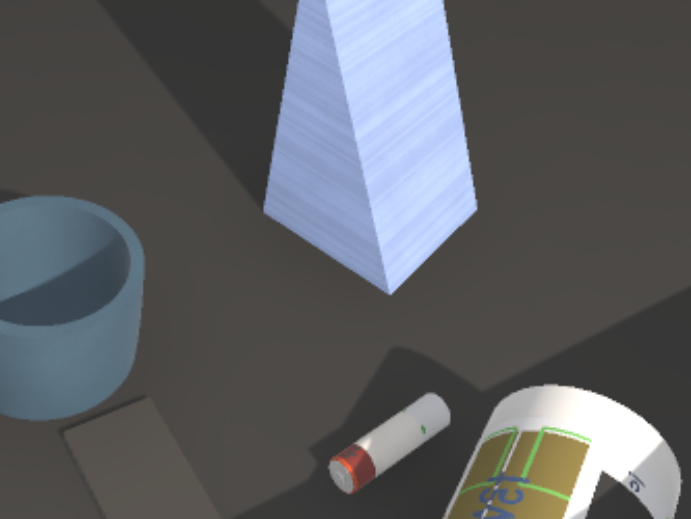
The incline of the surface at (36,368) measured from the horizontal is 89°.
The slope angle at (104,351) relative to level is 89°.
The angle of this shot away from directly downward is 45°.
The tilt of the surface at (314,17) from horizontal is 90°.
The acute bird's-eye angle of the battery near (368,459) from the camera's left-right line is 41°.
